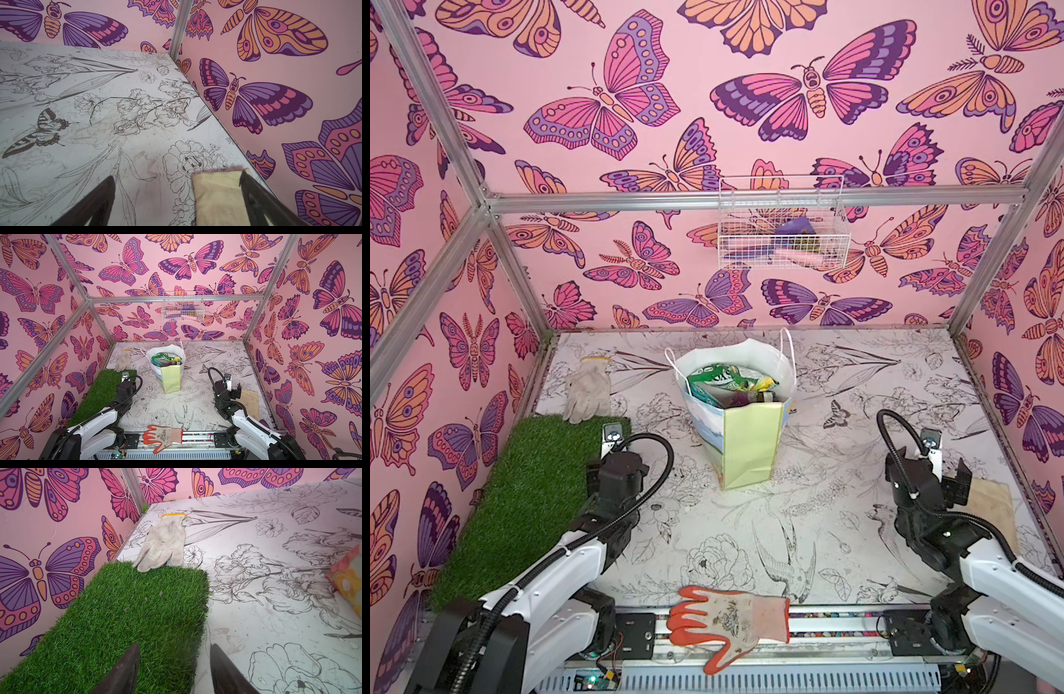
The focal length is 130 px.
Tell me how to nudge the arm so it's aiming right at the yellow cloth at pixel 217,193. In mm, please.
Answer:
right 66 mm and down 125 mm
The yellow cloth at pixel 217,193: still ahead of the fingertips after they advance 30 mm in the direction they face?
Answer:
yes
